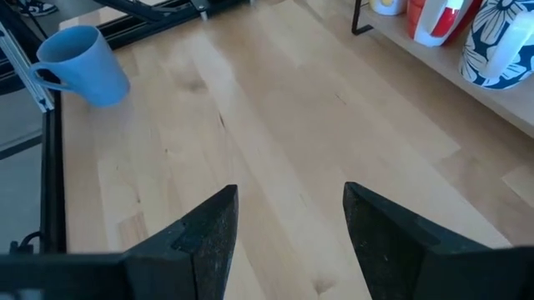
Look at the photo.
- need to line up on the glossy blue floral mug seen at column 497, row 54, how much each way
- 222 millimeters right and 51 millimeters up.
- how far till the fingertips are even with the glossy blue floral mug seen at column 497, row 54
- Something like 193 millimeters.
